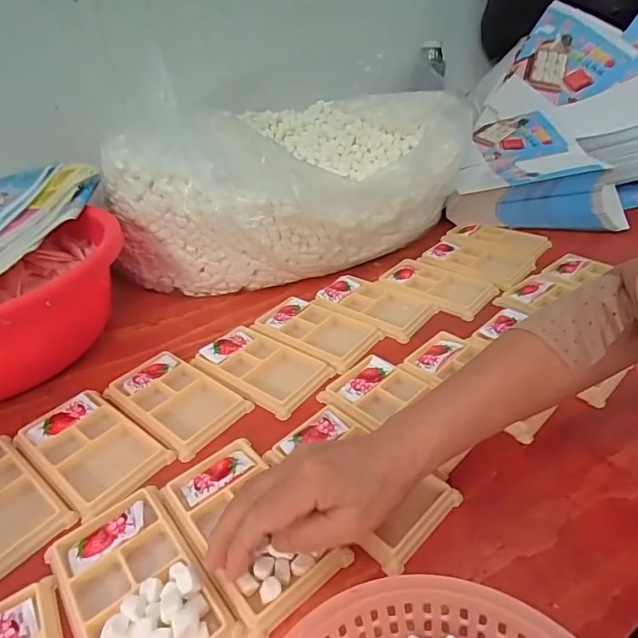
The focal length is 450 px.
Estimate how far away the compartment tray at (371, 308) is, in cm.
55.6
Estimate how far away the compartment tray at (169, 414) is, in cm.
44.3
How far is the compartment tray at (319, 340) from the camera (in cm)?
52.0
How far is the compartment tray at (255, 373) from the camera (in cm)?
47.5
